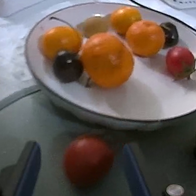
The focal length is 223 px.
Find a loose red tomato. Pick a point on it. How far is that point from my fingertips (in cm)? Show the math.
Where the fingertips would meet: at (79, 151), depth ≈ 13.1 cm
Loose red tomato: at (87, 161), depth ≈ 12.4 cm
Forward = object depth - fingertip depth = 12.4 - 13.1 = -0.7 cm
Right of the fingertips ≈ 0.4 cm
Down from the fingertips ≈ 0.5 cm
Distance = √(forward² + right² + down²) = √((-0.7)² + 0.4² + 0.5²) = 0.9 cm
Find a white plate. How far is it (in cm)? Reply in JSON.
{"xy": [154, 100], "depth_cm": 18.0}
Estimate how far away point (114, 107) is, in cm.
17.2
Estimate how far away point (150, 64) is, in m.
0.211
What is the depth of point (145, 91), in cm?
18.7
